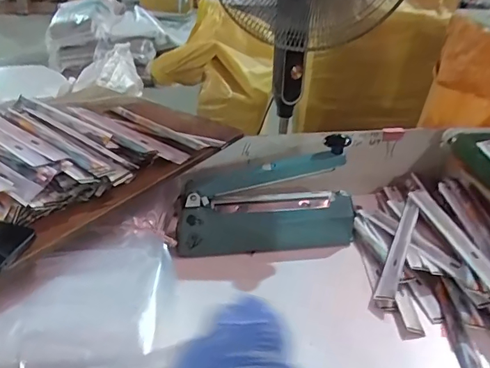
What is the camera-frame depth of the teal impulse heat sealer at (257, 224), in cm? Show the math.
Edge pixels: (179, 216), (352, 202)
True span across the line of sight ≈ 28.4 cm
Span in pixels = √((352 − 179)² + (216 − 202)²) = 174 px
Focal length ≈ 460 px
Distance from the camera = focal length × true span / span in pixels = 460 × 28.4 / 174 = 75.1 cm
